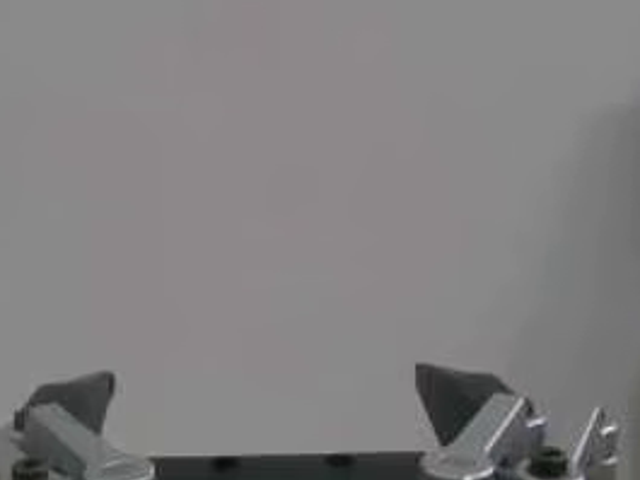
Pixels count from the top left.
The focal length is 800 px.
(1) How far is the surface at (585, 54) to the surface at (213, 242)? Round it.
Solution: 36 cm
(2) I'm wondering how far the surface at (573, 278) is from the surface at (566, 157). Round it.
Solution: 10 cm
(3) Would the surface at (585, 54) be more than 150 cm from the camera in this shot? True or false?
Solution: false
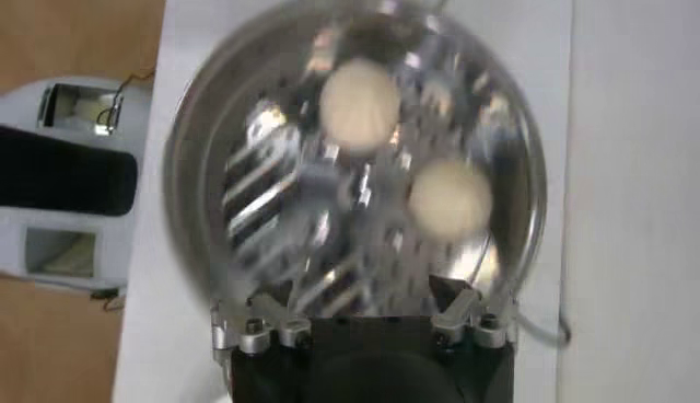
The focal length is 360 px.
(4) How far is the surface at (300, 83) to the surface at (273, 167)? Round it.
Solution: 8 cm
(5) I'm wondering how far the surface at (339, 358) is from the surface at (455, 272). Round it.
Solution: 23 cm
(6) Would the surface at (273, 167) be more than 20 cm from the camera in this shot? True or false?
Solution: true
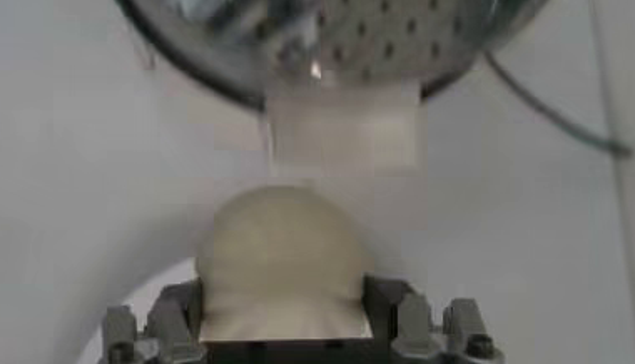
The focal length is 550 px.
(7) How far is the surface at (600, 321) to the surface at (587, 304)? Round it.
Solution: 2 cm
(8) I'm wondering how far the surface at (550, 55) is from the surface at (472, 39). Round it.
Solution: 25 cm
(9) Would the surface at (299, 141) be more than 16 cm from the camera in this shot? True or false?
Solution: true
